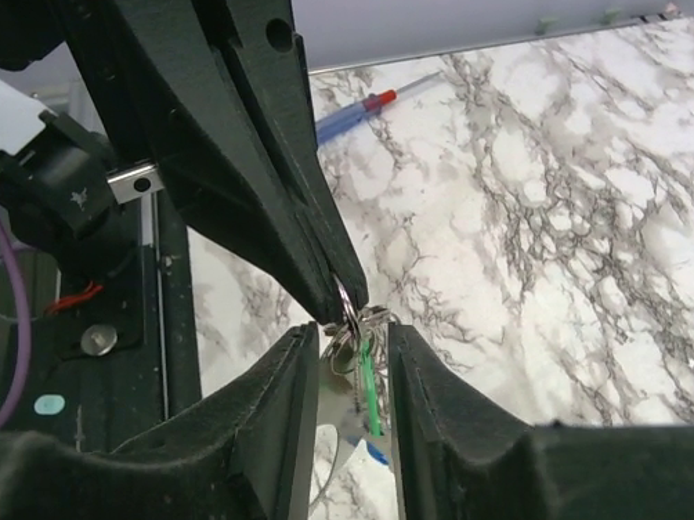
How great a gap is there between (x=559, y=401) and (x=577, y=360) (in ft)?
0.138

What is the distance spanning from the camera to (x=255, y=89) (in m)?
0.154

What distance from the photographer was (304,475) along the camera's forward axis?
0.398 ft

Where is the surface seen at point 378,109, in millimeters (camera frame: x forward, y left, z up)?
(624, -36, 172)

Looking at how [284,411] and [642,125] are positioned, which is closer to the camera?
[284,411]

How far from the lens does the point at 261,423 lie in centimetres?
8.3

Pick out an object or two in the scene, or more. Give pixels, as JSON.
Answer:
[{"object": "green-headed key", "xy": [369, 376]}, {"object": "keyring", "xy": [347, 304]}]

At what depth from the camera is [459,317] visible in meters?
0.469

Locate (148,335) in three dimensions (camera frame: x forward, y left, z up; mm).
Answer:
(472, 170, -65)

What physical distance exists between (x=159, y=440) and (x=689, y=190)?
0.612m

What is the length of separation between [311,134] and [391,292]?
1.106 ft

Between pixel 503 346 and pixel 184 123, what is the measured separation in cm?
36.1

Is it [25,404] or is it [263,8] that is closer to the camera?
[263,8]

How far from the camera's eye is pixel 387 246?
0.517 meters

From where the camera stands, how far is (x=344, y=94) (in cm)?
65.1

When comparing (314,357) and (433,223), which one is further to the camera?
(433,223)

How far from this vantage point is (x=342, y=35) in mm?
707

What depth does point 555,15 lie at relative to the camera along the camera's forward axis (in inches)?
29.66
